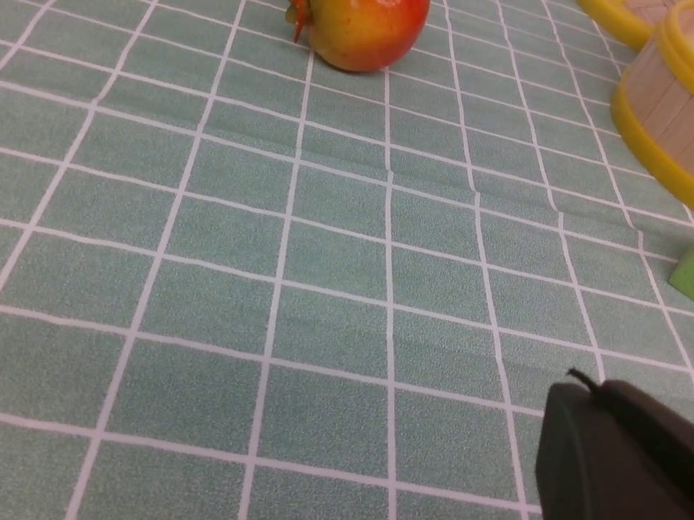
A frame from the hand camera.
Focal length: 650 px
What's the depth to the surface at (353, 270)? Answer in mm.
275 mm
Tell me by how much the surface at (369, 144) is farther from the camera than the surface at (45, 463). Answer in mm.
156 mm
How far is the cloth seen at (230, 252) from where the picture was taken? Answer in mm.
262 mm
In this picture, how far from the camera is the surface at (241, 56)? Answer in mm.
362 mm
